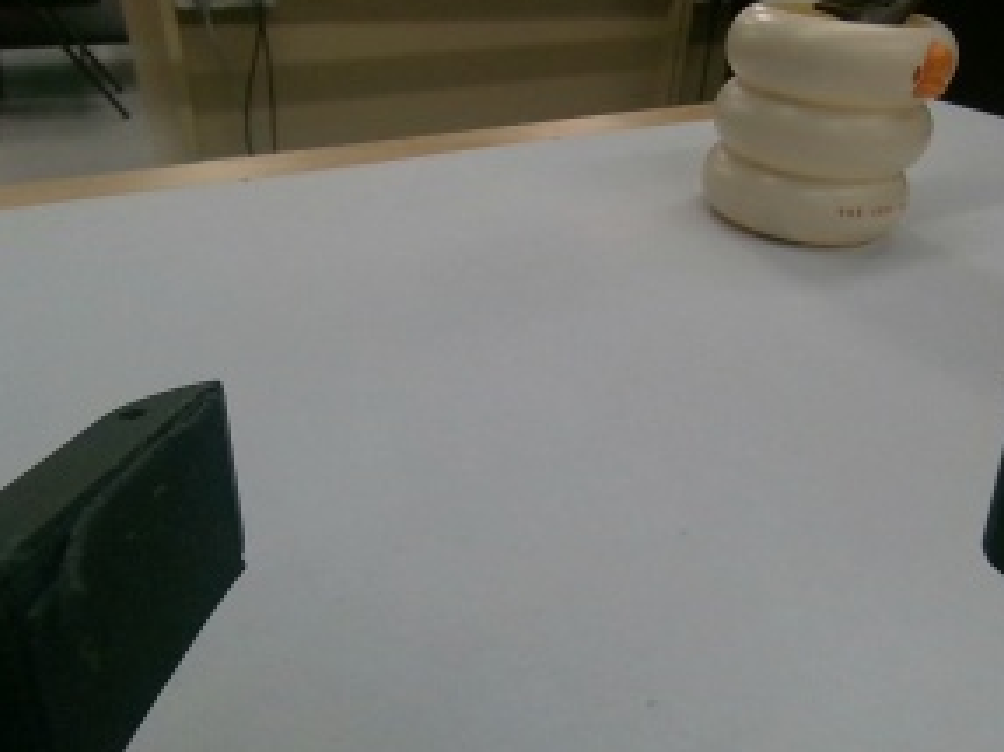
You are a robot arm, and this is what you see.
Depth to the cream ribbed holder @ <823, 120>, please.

33.8 cm.

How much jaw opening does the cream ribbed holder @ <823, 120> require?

9.6 cm.

